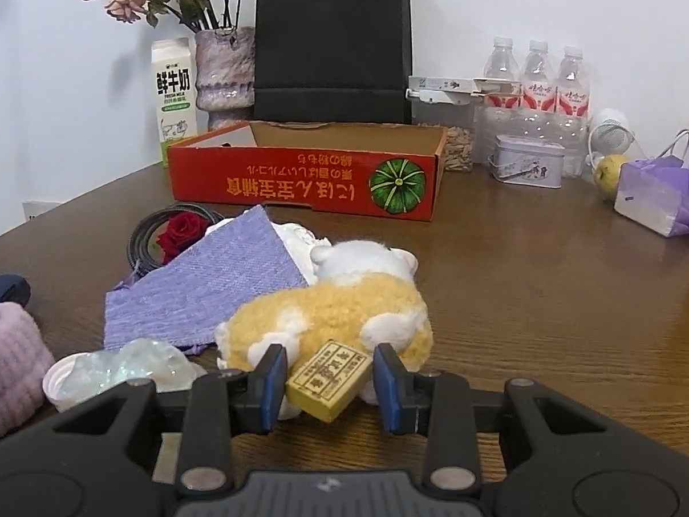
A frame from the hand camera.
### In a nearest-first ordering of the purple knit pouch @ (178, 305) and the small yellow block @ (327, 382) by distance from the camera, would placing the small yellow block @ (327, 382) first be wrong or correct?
Correct

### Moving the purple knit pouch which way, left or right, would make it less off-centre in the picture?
Right

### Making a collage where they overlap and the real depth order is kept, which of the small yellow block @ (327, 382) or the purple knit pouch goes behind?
The purple knit pouch

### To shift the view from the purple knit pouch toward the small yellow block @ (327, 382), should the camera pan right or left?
Right

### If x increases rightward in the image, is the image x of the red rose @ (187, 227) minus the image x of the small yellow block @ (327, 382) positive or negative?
Negative

